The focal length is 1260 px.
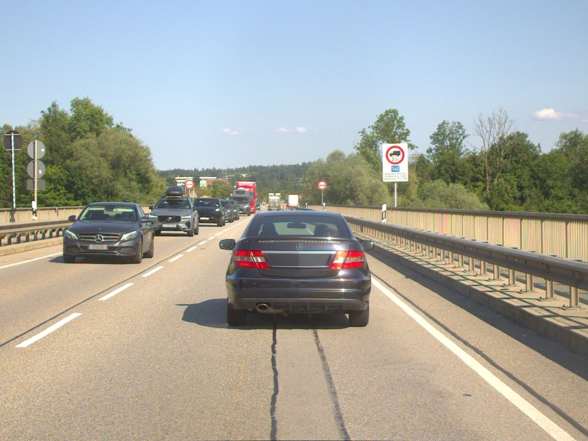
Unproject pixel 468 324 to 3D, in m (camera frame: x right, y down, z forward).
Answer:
(2.12, 1.26, 15.34)

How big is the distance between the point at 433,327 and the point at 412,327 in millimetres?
243

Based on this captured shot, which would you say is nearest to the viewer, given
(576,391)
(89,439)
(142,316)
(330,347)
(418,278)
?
(89,439)

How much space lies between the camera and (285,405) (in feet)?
30.1

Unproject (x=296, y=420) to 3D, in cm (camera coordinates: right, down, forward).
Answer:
(2, 136, 863)

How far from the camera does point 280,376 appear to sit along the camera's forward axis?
1086 centimetres

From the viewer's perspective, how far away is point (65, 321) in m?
15.2

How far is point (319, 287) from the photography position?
1362 centimetres

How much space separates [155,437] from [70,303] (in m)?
9.92

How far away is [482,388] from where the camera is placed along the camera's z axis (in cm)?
1023

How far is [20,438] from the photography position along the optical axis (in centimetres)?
790

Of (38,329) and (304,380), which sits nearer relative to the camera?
(304,380)

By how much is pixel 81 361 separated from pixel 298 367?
2032 millimetres

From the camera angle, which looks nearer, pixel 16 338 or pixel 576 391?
pixel 576 391

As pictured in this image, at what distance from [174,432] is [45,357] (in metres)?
4.07

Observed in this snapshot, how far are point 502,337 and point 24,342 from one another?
17.0ft

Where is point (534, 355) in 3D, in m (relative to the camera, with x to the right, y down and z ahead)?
(2.36, 1.32, 12.37)

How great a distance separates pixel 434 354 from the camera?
12.4 meters

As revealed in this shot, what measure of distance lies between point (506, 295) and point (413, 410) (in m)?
8.81

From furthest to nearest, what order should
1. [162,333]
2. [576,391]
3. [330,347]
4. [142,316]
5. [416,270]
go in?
1. [416,270]
2. [142,316]
3. [162,333]
4. [330,347]
5. [576,391]

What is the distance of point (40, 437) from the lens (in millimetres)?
7986

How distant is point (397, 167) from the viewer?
50.6m

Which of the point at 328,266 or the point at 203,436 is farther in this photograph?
the point at 328,266
